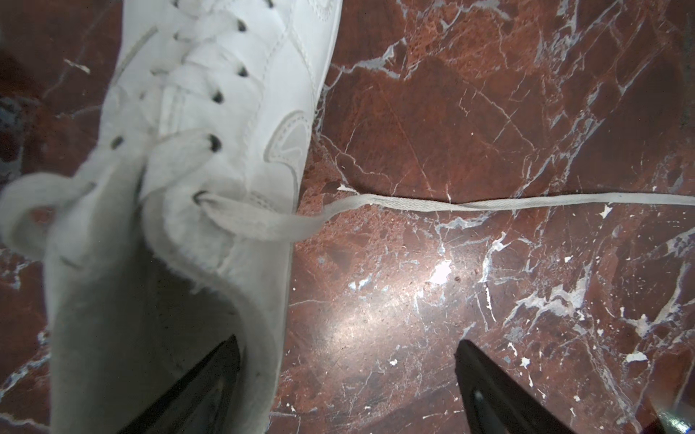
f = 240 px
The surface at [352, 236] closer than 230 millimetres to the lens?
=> yes
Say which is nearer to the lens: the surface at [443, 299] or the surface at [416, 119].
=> surface at [416, 119]
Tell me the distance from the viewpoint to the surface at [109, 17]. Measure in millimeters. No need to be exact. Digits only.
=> 132
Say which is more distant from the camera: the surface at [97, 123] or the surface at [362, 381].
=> surface at [362, 381]
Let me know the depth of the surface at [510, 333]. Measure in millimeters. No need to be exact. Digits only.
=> 215
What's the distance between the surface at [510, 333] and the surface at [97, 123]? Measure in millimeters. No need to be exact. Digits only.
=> 331
